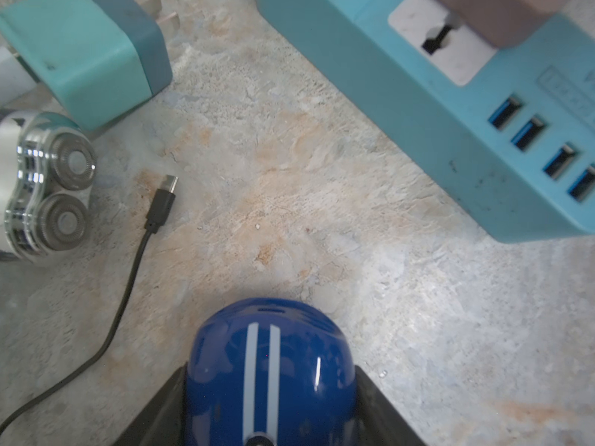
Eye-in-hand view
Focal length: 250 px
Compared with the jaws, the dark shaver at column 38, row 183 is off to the left.
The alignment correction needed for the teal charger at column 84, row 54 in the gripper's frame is 66 millimeters left and 100 millimeters up.
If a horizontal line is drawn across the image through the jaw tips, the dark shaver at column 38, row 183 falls above it.
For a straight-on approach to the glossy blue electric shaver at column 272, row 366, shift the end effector 0 millimeters right and 25 millimeters up.
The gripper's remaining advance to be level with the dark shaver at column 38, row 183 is 23 millimeters.
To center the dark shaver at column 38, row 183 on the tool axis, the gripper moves 81 millimeters left and 63 millimeters up.
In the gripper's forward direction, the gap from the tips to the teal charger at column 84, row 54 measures 44 millimeters.
